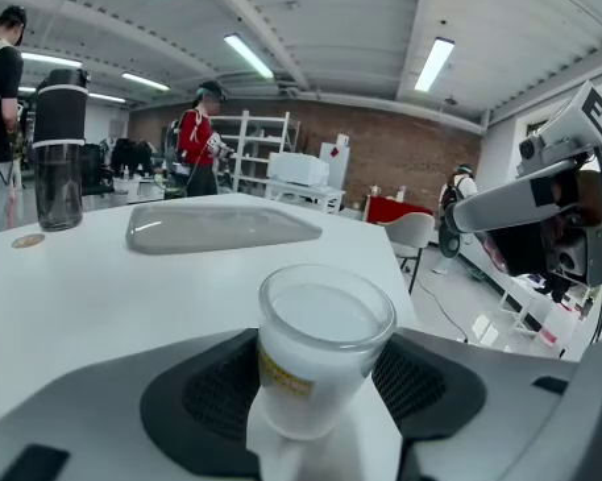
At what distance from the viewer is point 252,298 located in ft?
0.666

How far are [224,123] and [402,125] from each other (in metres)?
4.124

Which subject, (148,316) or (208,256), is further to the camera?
(208,256)

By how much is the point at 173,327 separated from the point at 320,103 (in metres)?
4.778

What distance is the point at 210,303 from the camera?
181 mm

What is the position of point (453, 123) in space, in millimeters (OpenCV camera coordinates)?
(2879, -2221, 2800)

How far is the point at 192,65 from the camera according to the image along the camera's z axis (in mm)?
2947

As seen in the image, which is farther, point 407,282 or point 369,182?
point 369,182

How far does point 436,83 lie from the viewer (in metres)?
2.305

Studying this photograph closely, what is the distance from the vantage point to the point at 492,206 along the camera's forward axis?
0.100m

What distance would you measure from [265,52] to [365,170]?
9.774 feet

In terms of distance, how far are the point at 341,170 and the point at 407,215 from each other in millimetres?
2430

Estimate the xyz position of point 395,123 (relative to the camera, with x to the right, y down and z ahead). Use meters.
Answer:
(1.909, -2.393, 3.405)

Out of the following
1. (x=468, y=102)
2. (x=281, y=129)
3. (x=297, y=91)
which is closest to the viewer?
(x=468, y=102)

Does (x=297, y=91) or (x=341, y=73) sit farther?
(x=297, y=91)

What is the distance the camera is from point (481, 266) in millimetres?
2548

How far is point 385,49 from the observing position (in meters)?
1.944

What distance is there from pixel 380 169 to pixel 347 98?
1590 millimetres

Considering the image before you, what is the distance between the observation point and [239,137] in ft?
13.169

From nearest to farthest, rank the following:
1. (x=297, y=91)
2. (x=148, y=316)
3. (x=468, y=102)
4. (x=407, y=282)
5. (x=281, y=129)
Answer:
(x=148, y=316) < (x=407, y=282) < (x=468, y=102) < (x=297, y=91) < (x=281, y=129)

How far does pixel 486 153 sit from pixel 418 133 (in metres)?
1.436

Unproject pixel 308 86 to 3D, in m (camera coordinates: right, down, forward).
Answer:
(0.119, -3.301, 3.589)

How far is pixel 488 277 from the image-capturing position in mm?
2317
